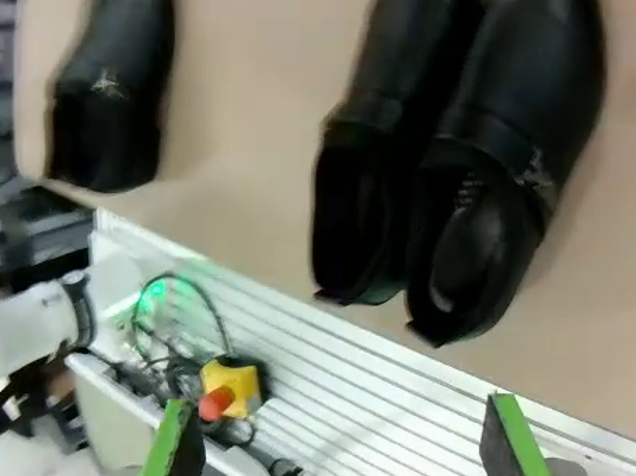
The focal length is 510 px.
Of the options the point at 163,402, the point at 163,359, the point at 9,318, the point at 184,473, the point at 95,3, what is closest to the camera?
the point at 184,473

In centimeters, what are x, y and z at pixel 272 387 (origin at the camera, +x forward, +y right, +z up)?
(72.7, -6.8, -22.0)

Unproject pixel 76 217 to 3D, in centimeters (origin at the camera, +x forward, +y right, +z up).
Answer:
(209.0, -107.5, 10.4)

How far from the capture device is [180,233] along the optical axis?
1.833 feet

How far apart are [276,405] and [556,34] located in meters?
0.634

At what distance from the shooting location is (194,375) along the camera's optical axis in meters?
0.796

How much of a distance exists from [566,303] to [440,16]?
210mm

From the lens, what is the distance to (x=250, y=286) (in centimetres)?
70.5

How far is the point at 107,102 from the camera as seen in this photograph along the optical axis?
0.477 m

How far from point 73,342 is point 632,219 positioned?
2.582 feet

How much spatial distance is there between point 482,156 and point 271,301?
0.479 m

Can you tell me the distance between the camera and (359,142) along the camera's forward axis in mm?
286

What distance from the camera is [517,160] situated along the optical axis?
251mm

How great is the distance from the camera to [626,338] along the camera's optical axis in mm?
300

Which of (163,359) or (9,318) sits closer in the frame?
(9,318)

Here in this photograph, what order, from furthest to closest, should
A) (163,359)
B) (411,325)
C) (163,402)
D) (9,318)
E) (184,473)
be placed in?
1. (163,402)
2. (163,359)
3. (9,318)
4. (411,325)
5. (184,473)

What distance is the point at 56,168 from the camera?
0.522 meters

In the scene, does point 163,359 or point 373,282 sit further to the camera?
point 163,359

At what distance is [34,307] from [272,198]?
1.588ft

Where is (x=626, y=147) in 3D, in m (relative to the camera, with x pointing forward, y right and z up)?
(0.278, 0.195, 0.061)

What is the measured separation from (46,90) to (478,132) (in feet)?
2.314

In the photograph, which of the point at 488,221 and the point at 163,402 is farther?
the point at 163,402

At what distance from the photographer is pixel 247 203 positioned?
48.5 centimetres
